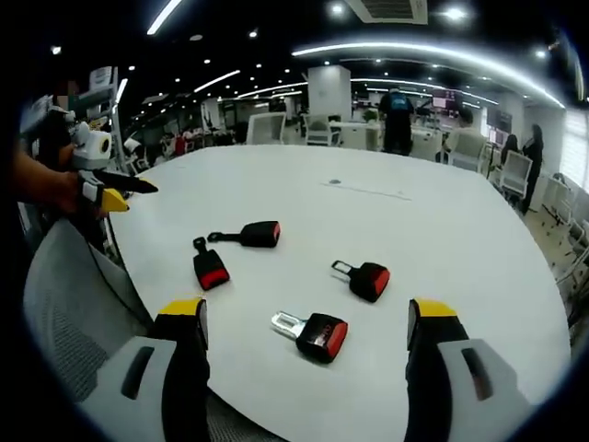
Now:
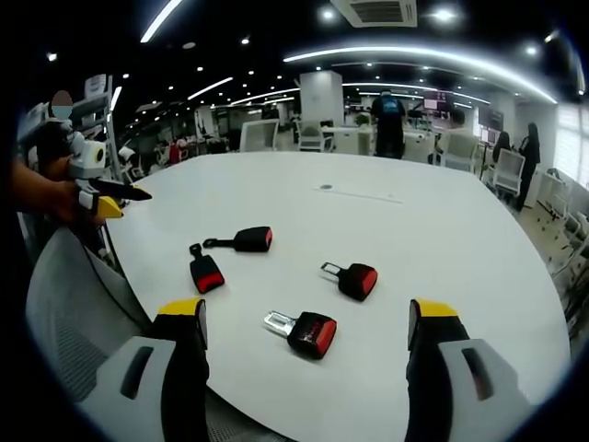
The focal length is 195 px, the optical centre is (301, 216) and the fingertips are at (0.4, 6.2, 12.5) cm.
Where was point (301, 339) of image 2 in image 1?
[311, 342]
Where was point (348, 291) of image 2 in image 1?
[359, 291]
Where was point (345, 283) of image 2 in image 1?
[356, 282]
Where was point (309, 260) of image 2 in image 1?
[319, 257]
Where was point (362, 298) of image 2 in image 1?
[373, 299]
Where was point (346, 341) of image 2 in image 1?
[356, 343]
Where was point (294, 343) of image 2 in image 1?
[303, 346]
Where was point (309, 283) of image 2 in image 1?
[319, 281]
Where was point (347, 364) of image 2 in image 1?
[357, 367]
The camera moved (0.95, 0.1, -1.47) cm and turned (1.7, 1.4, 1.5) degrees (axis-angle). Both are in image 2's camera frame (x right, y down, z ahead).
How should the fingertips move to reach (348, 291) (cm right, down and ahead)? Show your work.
Match in image 1: (359, 291)
Lens distortion: small
Without the rotation = (359, 291) rotated by (-1.7, -1.4, -1.5) degrees = (357, 296)
Disparity in x = 357 - 348 = 9 px, too small to triangulate
Estimated depth ~ 26.2 cm
Right of the camera ~ 6.8 cm
Down from the camera ~ 10.9 cm
From the fingertips = (right, down, depth) - fingertips = (6.8, 10.9, 26.2) - (0.4, 6.2, 12.5) = (6.4, 4.7, 13.7) cm
Is that point where the fingertips would close? no
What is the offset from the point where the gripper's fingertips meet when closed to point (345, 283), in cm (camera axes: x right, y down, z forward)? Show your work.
Match in image 1: (356, 282)
Lens distortion: small
Without the rotation = (356, 282) rotated by (-1.7, -1.4, -1.5) degrees = (353, 287)
Disparity in x = 353 - 345 = 8 px, too small to triangulate
Estimated depth ~ 26.5 cm
Right of the camera ~ 6.4 cm
Down from the camera ~ 9.7 cm
From the fingertips = (right, down, depth) - fingertips = (6.4, 9.7, 26.5) - (0.4, 6.2, 12.5) = (6.0, 3.5, 14.0) cm
Is that point where the fingertips would close? no
